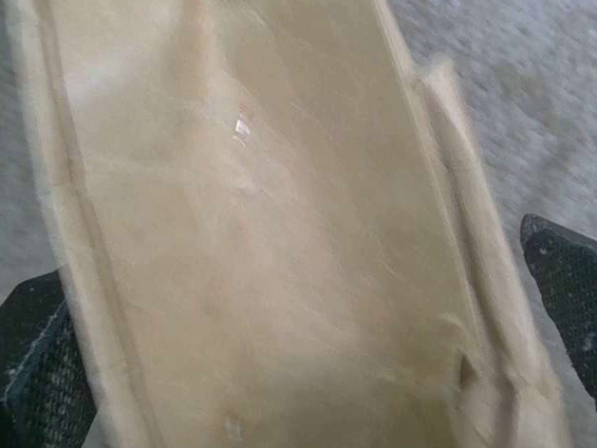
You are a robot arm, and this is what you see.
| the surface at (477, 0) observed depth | 6 inches |
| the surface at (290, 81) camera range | 6 inches |
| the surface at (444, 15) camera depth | 6 inches |
